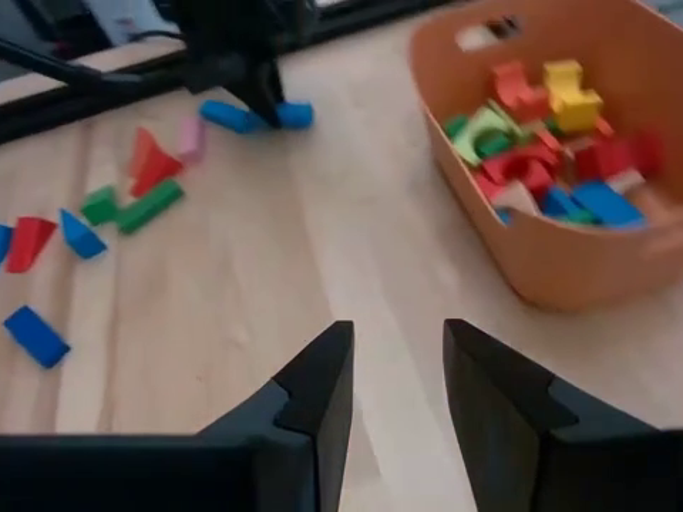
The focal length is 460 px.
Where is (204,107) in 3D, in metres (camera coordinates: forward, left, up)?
(0.581, 0.171, 0.186)

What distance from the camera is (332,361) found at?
81 mm

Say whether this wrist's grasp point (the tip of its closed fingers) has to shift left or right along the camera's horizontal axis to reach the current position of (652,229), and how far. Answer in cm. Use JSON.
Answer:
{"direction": "right", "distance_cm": 15.3}

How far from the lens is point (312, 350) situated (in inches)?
3.43

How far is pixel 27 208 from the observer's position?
543 mm

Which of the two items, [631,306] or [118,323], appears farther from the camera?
[118,323]

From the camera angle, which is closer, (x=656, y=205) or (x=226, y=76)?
(x=656, y=205)

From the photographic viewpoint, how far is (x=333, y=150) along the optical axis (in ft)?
1.66

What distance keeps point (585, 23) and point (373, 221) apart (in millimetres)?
261

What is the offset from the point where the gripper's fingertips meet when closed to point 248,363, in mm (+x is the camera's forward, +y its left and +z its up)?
(260, 87, -67)

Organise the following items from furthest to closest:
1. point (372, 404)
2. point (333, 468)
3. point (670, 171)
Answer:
1. point (670, 171)
2. point (372, 404)
3. point (333, 468)

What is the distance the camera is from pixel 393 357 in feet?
1.14

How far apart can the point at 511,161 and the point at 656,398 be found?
0.21 meters

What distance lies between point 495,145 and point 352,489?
31.0 cm

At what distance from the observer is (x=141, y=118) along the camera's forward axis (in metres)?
0.62

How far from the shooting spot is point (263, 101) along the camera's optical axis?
0.51 m

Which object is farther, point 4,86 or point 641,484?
point 4,86

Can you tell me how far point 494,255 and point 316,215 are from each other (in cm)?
17.4

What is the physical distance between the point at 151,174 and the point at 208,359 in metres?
0.25

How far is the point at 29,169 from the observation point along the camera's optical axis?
1.942 feet

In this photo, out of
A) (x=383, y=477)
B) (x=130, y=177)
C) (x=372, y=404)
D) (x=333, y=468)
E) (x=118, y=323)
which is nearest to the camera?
(x=333, y=468)

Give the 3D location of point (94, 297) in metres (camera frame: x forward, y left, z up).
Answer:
(0.441, 0.233, -0.040)

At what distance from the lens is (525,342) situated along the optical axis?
33.5 cm

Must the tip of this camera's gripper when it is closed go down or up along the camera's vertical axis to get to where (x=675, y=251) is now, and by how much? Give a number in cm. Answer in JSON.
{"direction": "up", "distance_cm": 2.2}

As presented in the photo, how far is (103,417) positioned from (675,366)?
0.42m

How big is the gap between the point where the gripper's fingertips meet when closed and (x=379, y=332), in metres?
0.26

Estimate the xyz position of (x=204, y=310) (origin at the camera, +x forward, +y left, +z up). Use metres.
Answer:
(0.407, 0.120, -0.048)
